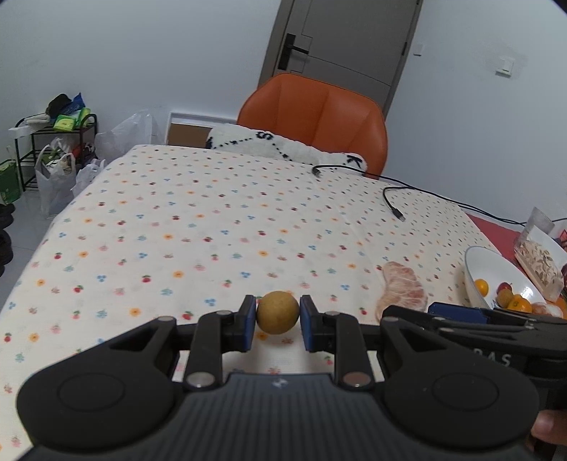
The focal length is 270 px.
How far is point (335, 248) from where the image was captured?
0.28 metres

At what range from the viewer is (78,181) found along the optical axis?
3.376 ft

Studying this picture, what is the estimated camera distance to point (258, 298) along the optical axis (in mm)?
200

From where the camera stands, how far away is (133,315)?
6.05 inches

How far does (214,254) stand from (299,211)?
0.14m

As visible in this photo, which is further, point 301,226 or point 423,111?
point 423,111

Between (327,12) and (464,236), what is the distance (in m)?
1.51

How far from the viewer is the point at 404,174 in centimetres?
144.7

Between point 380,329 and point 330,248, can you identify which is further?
point 330,248

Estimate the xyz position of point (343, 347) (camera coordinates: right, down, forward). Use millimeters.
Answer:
(19, 37, 77)

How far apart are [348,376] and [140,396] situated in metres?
0.05

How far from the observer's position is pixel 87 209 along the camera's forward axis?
0.733 ft

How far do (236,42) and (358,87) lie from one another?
2.656 ft

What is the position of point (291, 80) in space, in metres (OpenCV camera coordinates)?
(0.029, -0.497, 0.789)

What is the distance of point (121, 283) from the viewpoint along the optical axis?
6.71 inches

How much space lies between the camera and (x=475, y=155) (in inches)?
37.48

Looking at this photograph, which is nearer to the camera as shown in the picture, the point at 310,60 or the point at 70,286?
the point at 70,286
